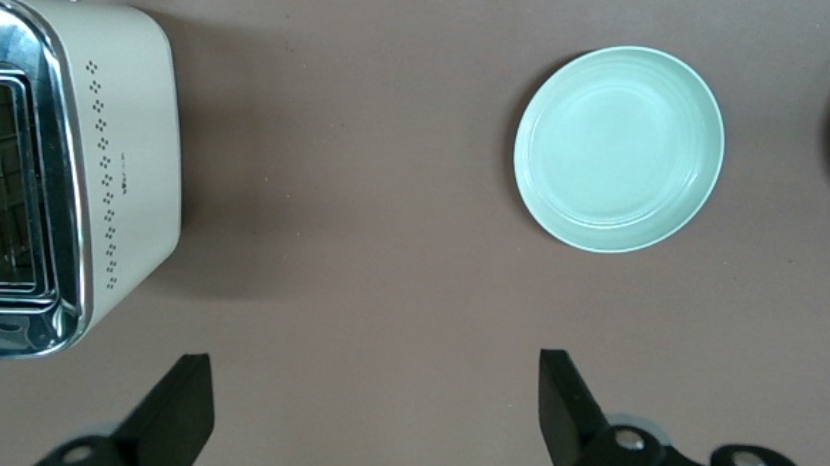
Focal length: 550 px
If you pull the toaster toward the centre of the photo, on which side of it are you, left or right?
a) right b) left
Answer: a) right
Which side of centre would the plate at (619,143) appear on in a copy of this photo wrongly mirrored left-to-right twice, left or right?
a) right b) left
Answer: a) right
